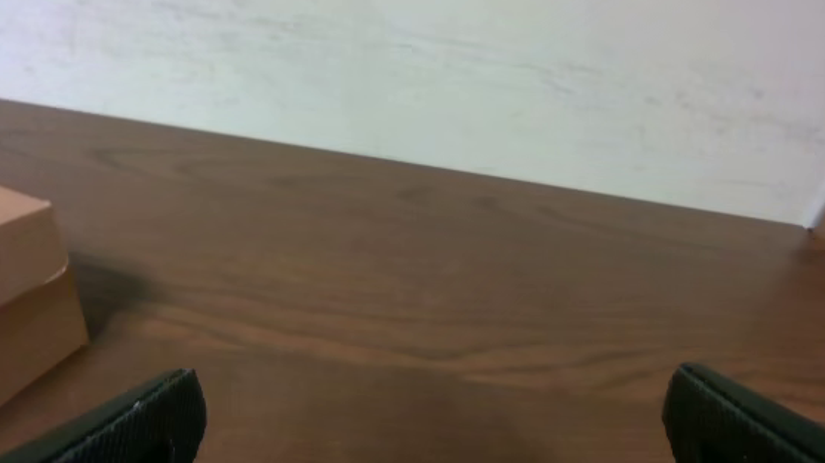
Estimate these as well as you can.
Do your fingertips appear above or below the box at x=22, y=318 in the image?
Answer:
Below.
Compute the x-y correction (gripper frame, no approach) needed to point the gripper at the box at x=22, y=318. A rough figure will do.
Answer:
Left by 213 mm, down by 73 mm.
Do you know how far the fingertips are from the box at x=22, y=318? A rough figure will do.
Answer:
261 mm.
